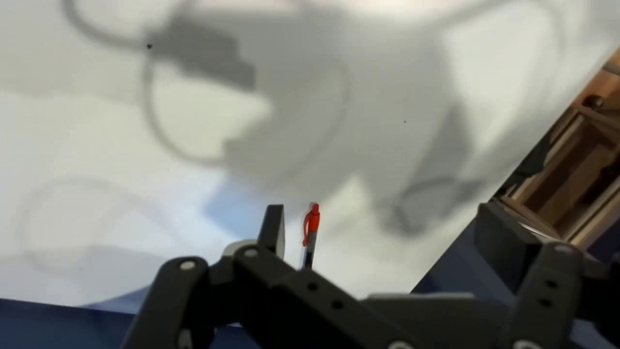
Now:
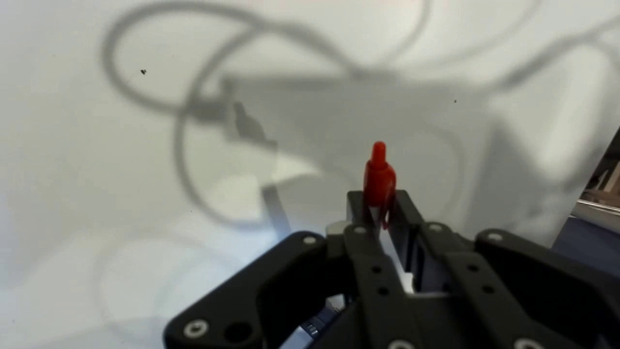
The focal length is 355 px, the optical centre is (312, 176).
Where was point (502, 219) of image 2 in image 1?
[419, 219]
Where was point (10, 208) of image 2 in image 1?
out of view
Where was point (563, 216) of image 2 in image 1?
[464, 223]
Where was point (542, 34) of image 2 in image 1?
[481, 85]
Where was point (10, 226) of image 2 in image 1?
out of view
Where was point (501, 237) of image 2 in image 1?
on the gripper
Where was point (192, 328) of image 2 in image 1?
on the gripper
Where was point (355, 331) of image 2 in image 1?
on the gripper
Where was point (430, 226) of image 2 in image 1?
on the gripper
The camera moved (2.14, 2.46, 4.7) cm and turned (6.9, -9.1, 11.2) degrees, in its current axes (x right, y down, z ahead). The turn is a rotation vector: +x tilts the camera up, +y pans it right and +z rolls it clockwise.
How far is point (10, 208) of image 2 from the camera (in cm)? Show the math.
Match in image 1: out of view, so can't triangulate
Depth by eye: about 23.8 cm
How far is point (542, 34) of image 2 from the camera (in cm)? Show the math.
Match in image 1: (481, 85)
Lens distortion: small
With the camera's turn undone = (481, 85) rotated by (-6.9, 9.1, -11.2) degrees = (531, 85)
Shift in y = 85 - 34 = 51 px
Pixels from centre = 85 - 176 = -91 px
Depth = (focal length * move down - pixels from centre * move ahead) / shift = (355 * 2.46 - (-91) * 4.7) / 51 = (873.3 - (-427.7)) / 51 = 1301 / 51 = 25.5 cm
